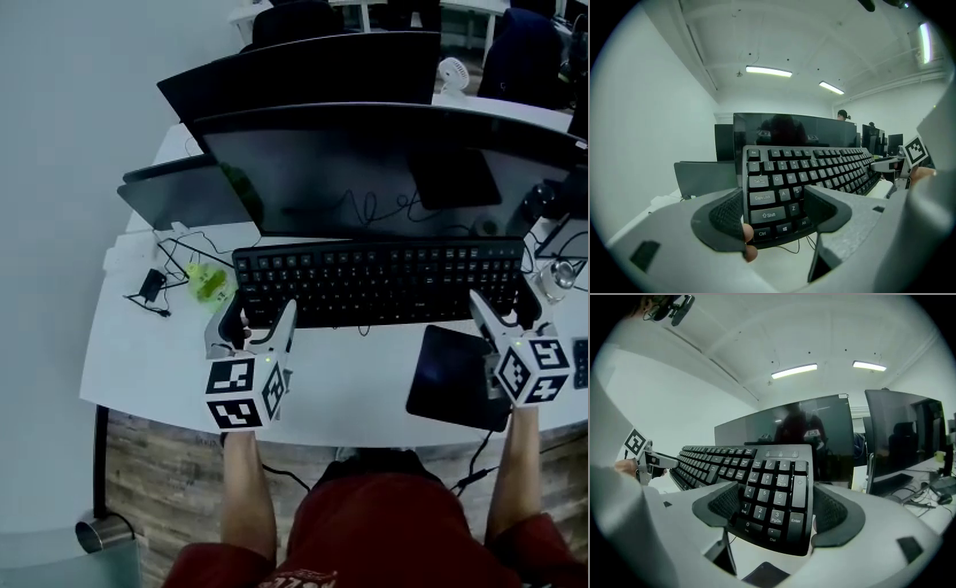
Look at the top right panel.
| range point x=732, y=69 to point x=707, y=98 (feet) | 4.0 |
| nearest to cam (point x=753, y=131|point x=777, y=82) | point x=753, y=131 |
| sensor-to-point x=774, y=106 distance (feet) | 10.7 |
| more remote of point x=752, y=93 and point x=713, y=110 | point x=752, y=93 |
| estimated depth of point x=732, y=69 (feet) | 6.8 |
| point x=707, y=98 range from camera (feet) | 6.3 |
